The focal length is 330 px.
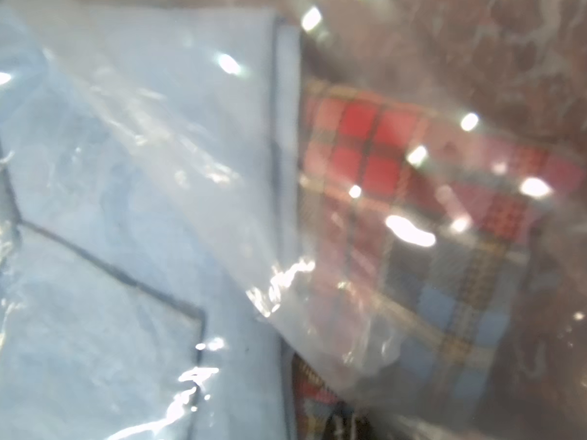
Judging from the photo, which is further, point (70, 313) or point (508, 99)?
point (70, 313)

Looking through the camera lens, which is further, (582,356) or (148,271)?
(148,271)

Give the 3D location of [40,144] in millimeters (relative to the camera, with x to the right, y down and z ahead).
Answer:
(-73, -20, 111)

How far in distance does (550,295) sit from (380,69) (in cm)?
6.8

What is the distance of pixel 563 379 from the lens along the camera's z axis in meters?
0.072

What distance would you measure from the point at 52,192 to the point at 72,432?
70 mm

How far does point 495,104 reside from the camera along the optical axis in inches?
2.85

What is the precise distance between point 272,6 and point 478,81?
2.15 inches

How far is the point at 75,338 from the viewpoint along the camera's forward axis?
0.362 feet

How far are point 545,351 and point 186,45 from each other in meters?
0.118

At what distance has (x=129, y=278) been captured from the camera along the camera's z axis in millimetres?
102

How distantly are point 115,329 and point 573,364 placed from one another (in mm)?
126

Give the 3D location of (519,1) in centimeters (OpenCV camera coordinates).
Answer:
(5.1, -4.6, 6.9)

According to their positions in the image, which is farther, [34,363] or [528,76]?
[34,363]

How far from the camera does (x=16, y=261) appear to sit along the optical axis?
118mm

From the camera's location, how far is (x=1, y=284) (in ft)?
0.397

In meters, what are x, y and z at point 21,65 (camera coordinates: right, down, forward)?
(-0.078, -0.042, 0.114)

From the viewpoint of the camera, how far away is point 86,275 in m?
0.108

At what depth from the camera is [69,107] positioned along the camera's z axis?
10.7 cm

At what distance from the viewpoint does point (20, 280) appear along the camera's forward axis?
11.8cm

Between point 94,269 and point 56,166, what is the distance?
30mm
